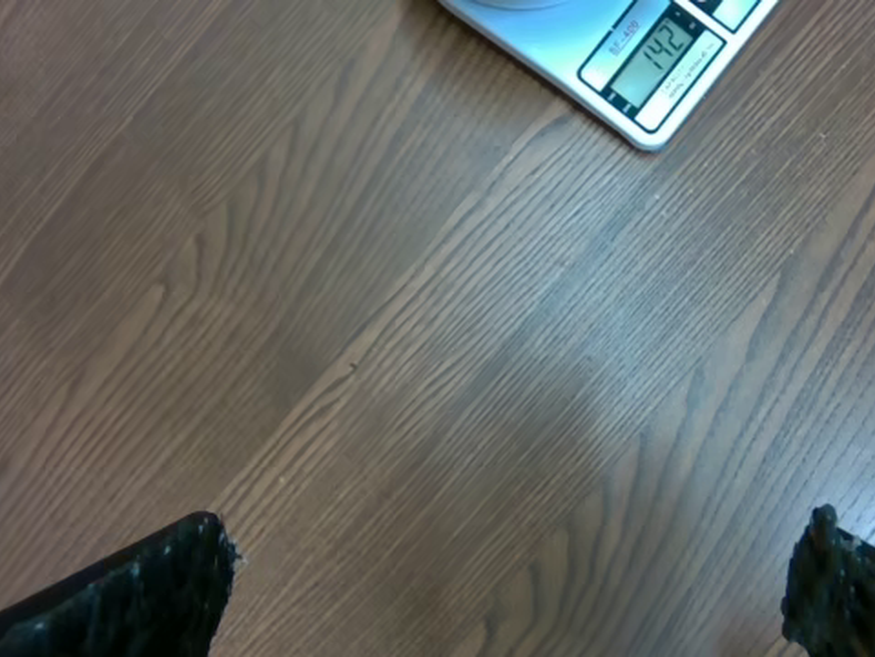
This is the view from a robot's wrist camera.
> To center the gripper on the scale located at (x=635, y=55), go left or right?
right
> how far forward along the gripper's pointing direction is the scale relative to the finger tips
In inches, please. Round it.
12
